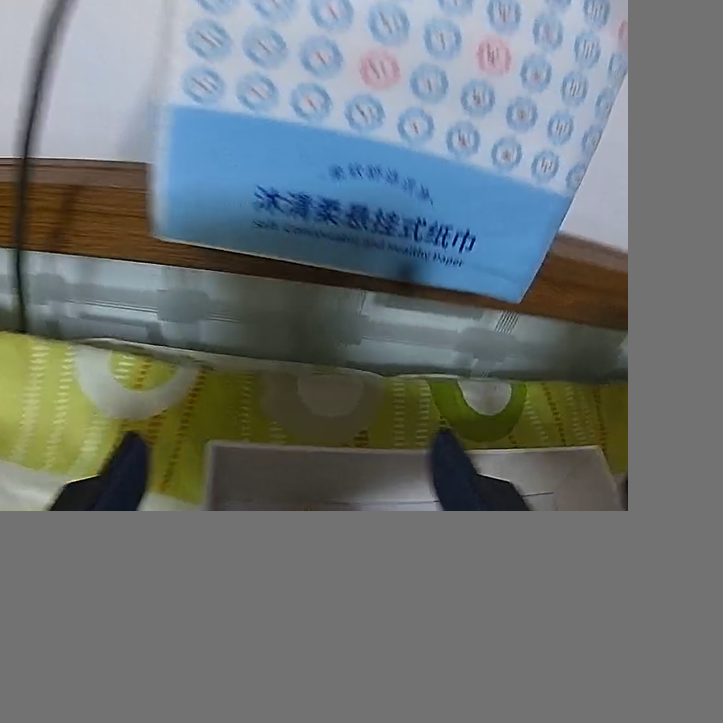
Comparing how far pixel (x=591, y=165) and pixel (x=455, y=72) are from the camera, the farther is pixel (x=591, y=165).
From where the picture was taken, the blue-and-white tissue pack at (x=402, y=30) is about 0.117 meters away.
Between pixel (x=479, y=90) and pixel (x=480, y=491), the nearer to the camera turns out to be pixel (x=480, y=491).
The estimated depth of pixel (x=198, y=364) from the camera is 0.224 meters.
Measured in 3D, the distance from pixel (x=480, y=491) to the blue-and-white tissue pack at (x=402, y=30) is 0.117 meters.
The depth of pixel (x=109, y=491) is 0.084 meters.
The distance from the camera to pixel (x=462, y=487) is 0.089 meters.
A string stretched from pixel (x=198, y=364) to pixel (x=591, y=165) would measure 0.239 meters.
